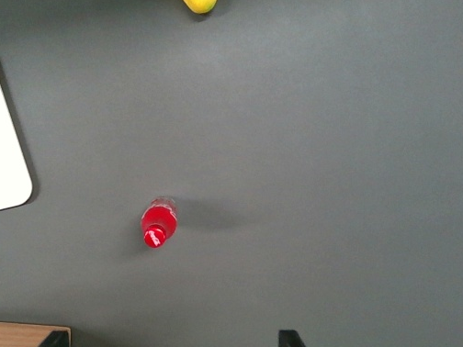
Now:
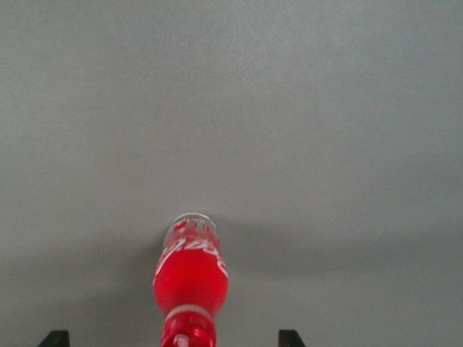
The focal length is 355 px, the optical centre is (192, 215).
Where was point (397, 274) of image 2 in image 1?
[275, 224]
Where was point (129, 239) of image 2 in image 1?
[126, 212]
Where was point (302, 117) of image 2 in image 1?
[214, 141]
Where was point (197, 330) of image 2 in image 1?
[155, 230]
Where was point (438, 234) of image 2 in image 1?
[294, 200]
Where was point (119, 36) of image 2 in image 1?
[116, 105]
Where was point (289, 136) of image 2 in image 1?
[208, 151]
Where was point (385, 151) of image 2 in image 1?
[259, 157]
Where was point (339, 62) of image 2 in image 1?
[230, 113]
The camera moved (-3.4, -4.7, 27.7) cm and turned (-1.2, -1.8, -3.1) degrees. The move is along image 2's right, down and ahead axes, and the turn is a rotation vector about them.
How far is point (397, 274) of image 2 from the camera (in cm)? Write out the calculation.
Match in image 1: (275, 224)
Lens distortion: small
With the camera's turn undone = (275, 224) rotated by (1.2, 1.8, 3.1) degrees = (286, 221)
Parallax in x = 286 - 397 = -111 px
Pixels from centre = 286 - 192 = 94 px
Depth = (focal length · move right - pixels from centre · move ahead) / parallax = (355 · (-3.4) - 94 · 27.7) / (-111) = (-1207 - 2603.8) / (-111) = -3810.8 / (-111) = 34.3 cm
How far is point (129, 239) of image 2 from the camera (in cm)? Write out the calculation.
Match in image 1: (126, 212)
Lens distortion: small
With the camera's turn undone = (126, 212) rotated by (1.2, 1.8, 3.1) degrees = (138, 201)
Parallax in y = 201 - 239 = -38 px
Pixels from centre = 201 - 215 = -14 px
Depth = (focal length · move down - pixels from centre · move ahead) / parallax = (355 · (-4.7) - (-14) · 27.7) / (-38) = (-1668.5 - (-387.8)) / (-38) = -1280.7 / (-38) = 33.7 cm
